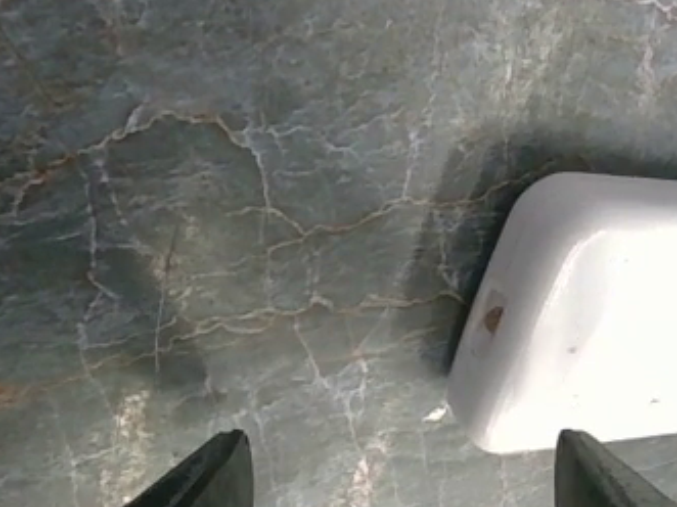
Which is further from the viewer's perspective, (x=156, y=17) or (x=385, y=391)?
(x=385, y=391)

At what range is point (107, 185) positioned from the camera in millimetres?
126

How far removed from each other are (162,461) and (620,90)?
0.102 metres

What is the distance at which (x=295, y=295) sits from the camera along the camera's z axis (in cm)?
14.7

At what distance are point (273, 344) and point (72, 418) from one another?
34 mm

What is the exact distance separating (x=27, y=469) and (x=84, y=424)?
1.2cm

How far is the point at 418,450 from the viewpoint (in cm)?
18.0

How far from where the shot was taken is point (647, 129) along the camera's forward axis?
0.511ft

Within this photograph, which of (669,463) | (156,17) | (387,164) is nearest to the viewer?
(156,17)

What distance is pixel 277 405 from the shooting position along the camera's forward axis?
0.159 meters

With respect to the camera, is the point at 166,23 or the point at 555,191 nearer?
the point at 166,23

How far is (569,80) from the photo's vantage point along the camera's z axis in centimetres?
14.4

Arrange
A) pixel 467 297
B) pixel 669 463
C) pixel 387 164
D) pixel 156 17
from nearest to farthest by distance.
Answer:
pixel 156 17 < pixel 387 164 < pixel 467 297 < pixel 669 463

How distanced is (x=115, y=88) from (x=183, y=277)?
0.103 ft

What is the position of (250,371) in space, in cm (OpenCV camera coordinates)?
(-1.5, 2.0, 15.3)

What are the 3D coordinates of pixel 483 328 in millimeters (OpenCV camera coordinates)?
(26, 13, 153)

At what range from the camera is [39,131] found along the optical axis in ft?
0.390

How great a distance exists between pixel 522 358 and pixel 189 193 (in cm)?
6.1

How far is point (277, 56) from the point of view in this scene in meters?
0.125

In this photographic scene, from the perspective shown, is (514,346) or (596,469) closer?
(596,469)

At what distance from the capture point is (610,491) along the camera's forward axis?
0.108m

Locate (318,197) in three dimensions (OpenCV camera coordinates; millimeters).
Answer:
(-3, -8, 139)

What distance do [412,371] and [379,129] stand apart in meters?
0.052
